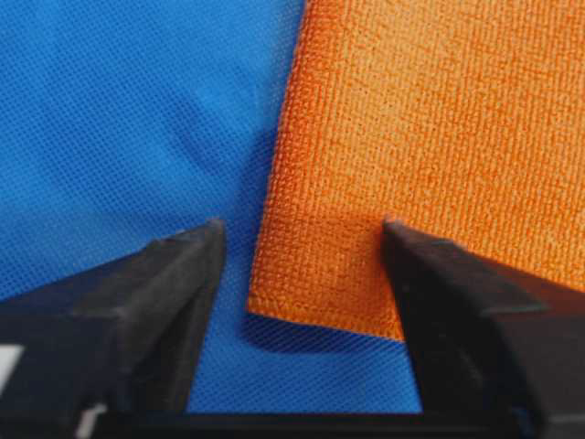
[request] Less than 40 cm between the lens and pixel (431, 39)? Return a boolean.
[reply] true
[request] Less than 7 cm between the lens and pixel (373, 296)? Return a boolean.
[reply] false
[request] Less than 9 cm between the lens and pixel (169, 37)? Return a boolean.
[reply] false
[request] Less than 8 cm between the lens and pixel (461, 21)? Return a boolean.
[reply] false
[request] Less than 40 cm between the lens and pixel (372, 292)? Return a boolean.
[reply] true
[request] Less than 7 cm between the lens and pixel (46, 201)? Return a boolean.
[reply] false
